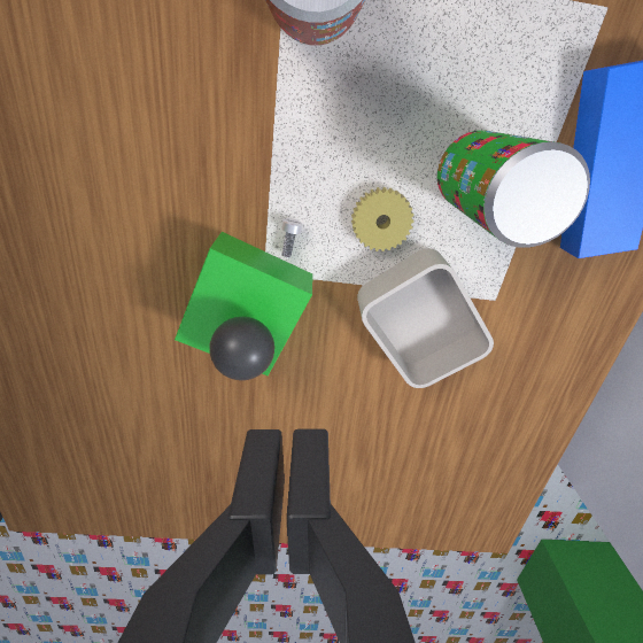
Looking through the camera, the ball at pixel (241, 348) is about 32 cm away.
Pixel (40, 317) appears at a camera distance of 42 cm.
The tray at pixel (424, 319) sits 43 cm from the camera.
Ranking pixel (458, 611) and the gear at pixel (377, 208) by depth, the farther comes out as pixel (458, 611).
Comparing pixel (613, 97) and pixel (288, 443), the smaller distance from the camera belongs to pixel (613, 97).
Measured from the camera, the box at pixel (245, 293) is 36 cm away.
